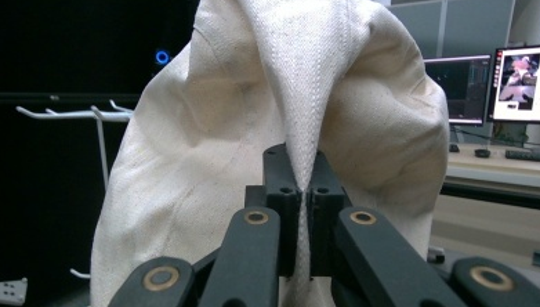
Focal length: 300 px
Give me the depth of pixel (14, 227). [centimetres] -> 106.9 centimetres
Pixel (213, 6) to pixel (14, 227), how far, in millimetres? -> 1342 millimetres
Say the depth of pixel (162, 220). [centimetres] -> 14.6 centimetres
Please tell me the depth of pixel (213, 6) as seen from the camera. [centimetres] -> 13.5 centimetres
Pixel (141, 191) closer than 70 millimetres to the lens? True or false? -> false
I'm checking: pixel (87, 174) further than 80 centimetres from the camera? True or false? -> true
